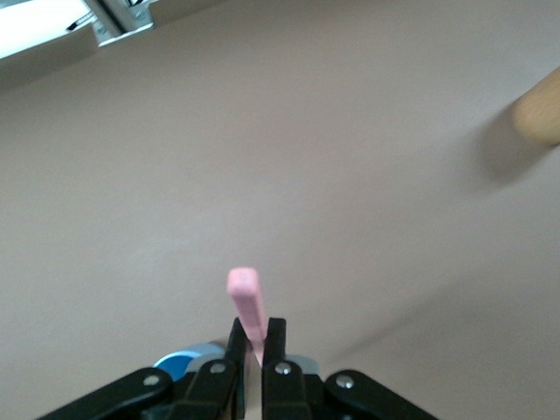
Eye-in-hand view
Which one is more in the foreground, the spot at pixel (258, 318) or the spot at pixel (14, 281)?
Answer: the spot at pixel (258, 318)
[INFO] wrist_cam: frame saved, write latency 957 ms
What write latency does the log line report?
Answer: The log line reports a write latency of 957 ms.
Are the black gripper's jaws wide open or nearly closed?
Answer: nearly closed
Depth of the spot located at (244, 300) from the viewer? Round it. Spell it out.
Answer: four inches
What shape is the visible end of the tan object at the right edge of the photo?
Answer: rounded
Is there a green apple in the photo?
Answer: No, there is no green apple in the photo.
